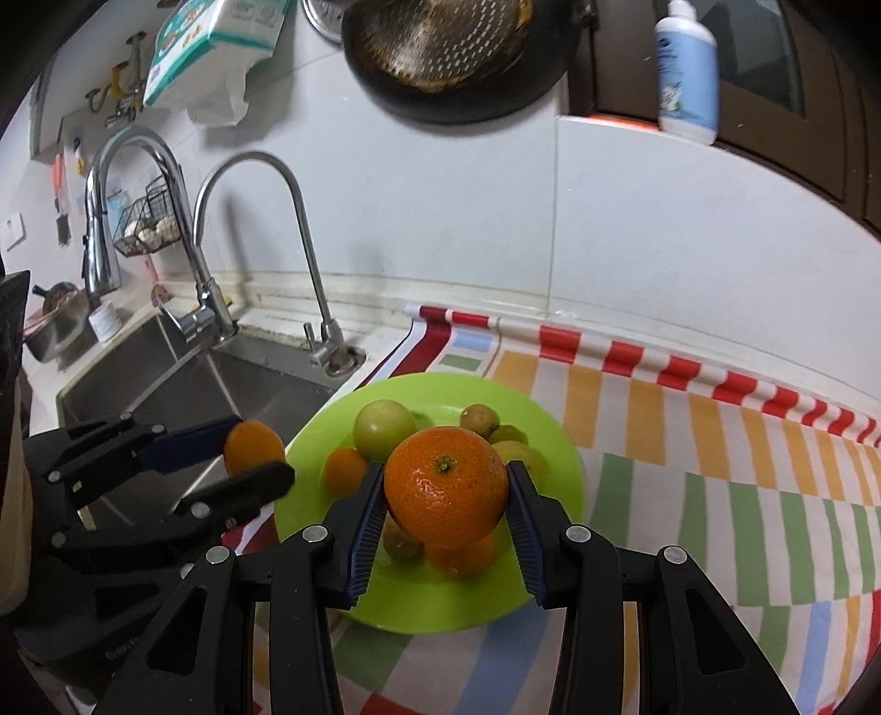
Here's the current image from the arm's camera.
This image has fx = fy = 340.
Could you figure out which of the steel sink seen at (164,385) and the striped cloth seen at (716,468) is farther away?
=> The steel sink is deeper.
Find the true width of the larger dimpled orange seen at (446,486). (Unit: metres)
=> 0.039 m or so.
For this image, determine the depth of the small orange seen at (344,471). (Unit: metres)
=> The depth is 0.215 m.
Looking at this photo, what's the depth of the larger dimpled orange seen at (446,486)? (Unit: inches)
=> I'd say 3.7 in.
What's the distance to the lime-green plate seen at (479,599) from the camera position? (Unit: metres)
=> Depth: 0.158 m.
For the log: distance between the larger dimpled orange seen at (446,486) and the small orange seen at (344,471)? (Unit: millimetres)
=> My estimate is 142 mm.
